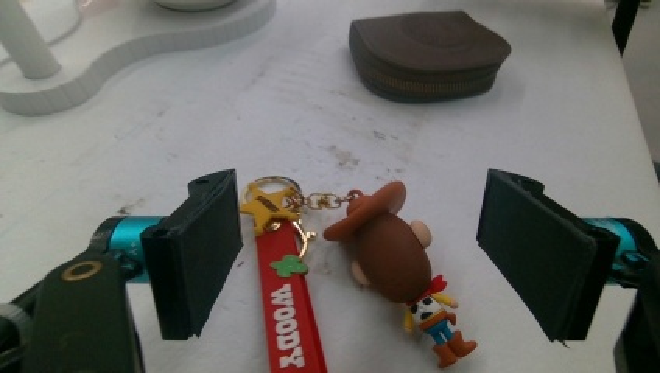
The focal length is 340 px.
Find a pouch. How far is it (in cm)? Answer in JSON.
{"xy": [428, 52], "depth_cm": 22.4}
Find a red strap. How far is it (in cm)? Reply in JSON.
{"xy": [288, 310], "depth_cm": 12.6}
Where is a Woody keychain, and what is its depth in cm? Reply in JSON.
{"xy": [394, 260], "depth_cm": 12.7}
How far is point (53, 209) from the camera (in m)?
0.158
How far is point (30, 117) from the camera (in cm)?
20.1
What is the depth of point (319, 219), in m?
0.164
